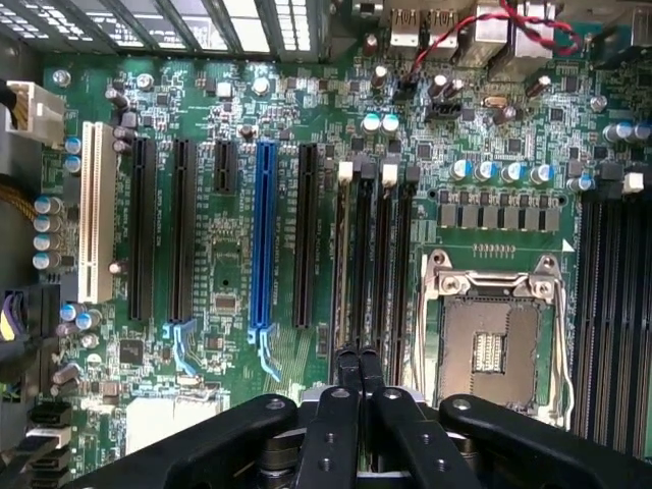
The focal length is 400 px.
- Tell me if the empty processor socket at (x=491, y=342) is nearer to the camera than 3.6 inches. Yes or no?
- no
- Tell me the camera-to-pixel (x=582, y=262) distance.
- approx. 7.9 inches
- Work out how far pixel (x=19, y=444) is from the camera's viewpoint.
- approx. 7.4 inches
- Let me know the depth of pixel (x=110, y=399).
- approx. 8.0 inches
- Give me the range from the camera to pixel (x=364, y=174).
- approx. 7.2 inches
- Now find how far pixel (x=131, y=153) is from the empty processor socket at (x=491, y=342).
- approx. 7.9 inches
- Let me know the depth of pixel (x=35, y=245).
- approx. 7.6 inches
